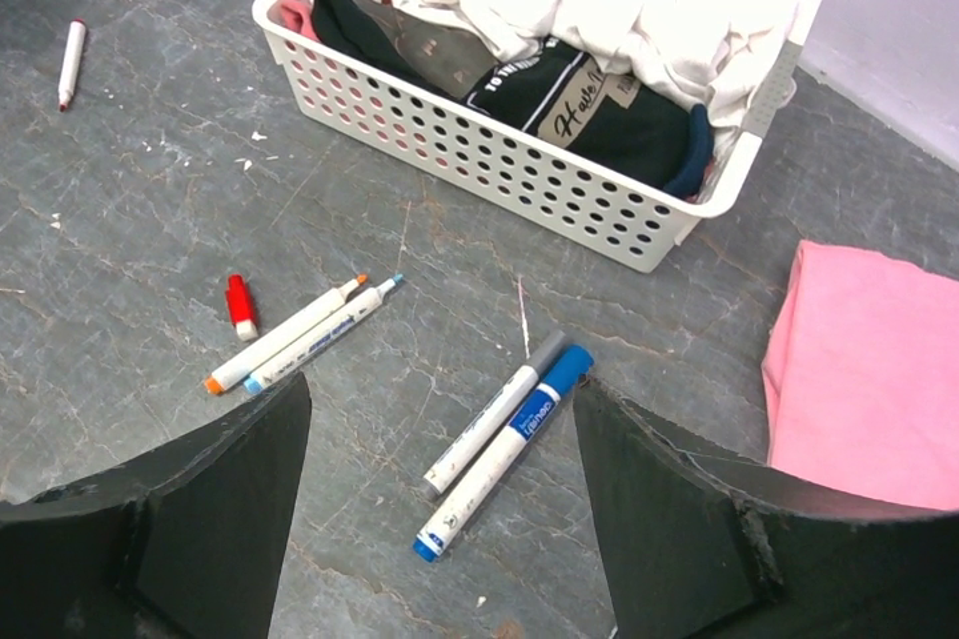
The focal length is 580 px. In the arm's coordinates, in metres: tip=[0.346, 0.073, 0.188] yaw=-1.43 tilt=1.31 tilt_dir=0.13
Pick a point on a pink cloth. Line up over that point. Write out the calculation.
Pink cloth: at (891, 346)
Going straight down, the gripper lands at: (431, 482)
Error right in the image ≈ 0.251 m
Error up in the image ≈ 0.068 m
Image right, in the arm's axes = (cos(yaw), sin(yaw)) = (cos(-1.43), sin(-1.43)) = (0.140, -0.990)
Image up, in the arm's axes = (-sin(yaw), cos(yaw)) = (0.990, 0.140)
Move = error right · image right + error up · image up = 0.251 · (0.140, -0.990) + 0.068 · (0.990, 0.140) = (0.102, -0.239) m
New position = tip + move = (0.346, 0.073) + (0.102, -0.239) = (0.448, -0.166) m
Length of the move = √(0.102² + (-0.239)²) = 0.260 m
Already lined up (within 0.02 m)? 0.260 ≥ 0.02, so no
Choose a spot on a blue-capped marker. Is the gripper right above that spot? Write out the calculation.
Blue-capped marker: at (569, 369)
Going straight down, the gripper lands at: (431, 482)
Error right in the image ≈ 0.077 m
Error up in the image ≈ 0.061 m
Image right, in the arm's axes = (cos(yaw), sin(yaw)) = (cos(-1.43), sin(-1.43)) = (0.140, -0.990)
Image up, in the arm's axes = (-sin(yaw), cos(yaw)) = (0.990, 0.140)
Move = error right · image right + error up · image up = 0.077 · (0.140, -0.990) + 0.061 · (0.990, 0.140) = (0.071, -0.068) m
New position = tip + move = (0.346, 0.073) + (0.071, -0.068) = (0.417, 0.005) m
Length of the move = √(0.071² + (-0.068)²) = 0.098 m
Lined up (within 0.02 m)? 0.098 ≥ 0.02, so no
